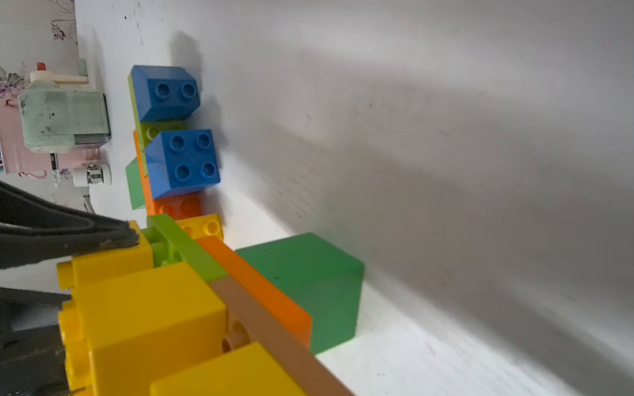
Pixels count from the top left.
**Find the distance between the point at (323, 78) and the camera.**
0.148 m

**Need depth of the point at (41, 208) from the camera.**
0.143 m

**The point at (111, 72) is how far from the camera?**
0.372 m

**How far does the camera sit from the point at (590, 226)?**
0.097 m

